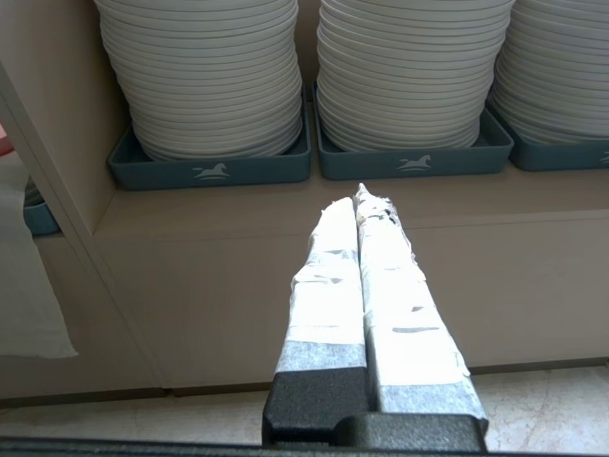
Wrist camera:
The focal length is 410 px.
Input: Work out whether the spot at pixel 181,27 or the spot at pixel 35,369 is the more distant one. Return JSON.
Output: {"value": "spot at pixel 35,369"}
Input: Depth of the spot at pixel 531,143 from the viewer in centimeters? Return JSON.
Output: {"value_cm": 50.5}
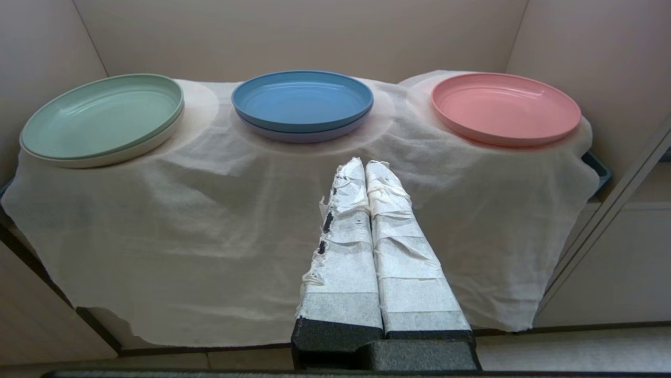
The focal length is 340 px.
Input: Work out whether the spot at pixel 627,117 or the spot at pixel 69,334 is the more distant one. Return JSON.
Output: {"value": "spot at pixel 69,334"}
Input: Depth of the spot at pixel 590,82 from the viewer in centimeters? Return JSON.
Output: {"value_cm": 47.9}
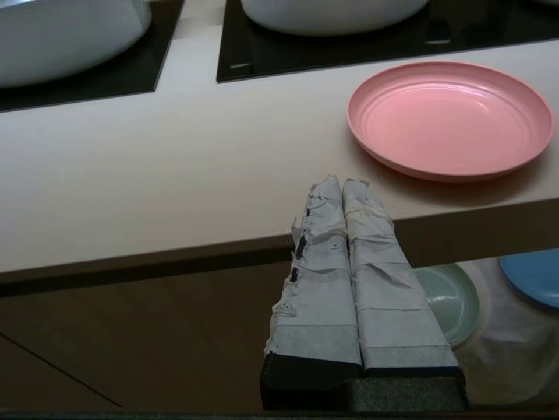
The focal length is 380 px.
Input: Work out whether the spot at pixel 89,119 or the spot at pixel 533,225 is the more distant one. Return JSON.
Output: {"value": "spot at pixel 89,119"}
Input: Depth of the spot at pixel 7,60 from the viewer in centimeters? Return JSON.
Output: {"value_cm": 52.7}
